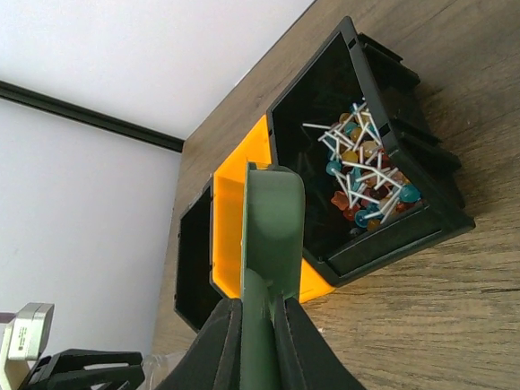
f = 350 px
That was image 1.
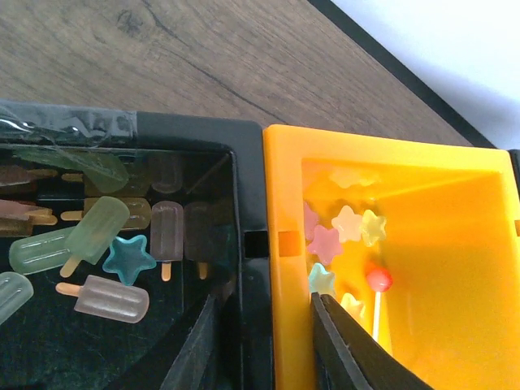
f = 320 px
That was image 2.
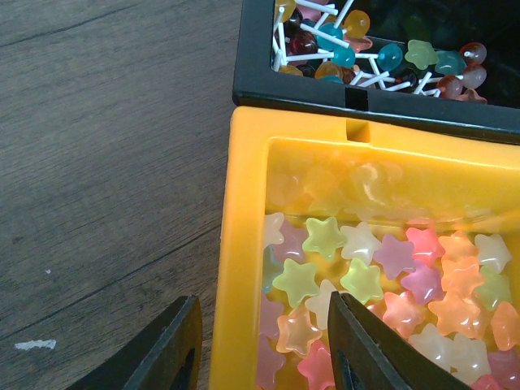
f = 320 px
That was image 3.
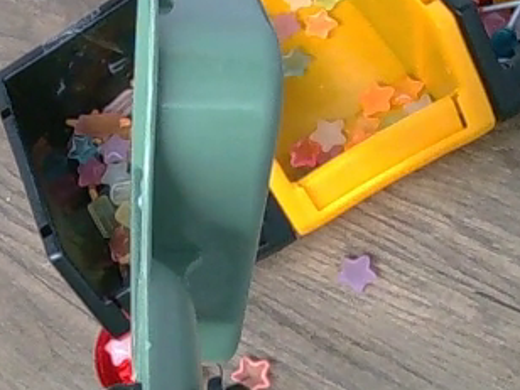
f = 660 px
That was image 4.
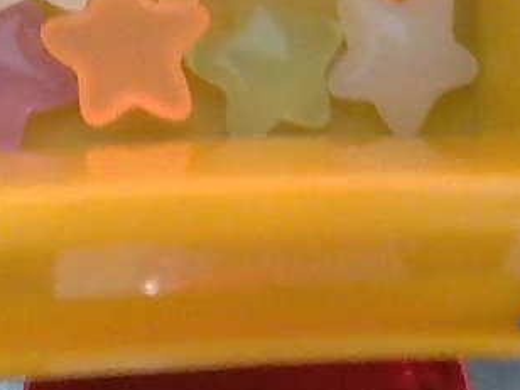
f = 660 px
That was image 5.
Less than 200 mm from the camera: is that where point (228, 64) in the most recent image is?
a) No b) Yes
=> b) Yes
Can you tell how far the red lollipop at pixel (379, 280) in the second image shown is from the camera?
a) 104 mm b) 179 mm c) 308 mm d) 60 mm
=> b) 179 mm
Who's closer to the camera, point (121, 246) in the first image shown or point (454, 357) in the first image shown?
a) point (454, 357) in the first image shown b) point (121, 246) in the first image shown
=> a) point (454, 357) in the first image shown
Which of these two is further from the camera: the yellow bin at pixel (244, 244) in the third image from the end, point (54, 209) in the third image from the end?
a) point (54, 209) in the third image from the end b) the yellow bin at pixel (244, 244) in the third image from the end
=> a) point (54, 209) in the third image from the end
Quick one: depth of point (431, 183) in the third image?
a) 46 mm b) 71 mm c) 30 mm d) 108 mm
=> d) 108 mm
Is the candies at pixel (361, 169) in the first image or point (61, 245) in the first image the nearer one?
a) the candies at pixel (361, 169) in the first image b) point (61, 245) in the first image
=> a) the candies at pixel (361, 169) in the first image
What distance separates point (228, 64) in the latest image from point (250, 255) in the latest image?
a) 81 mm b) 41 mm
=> b) 41 mm
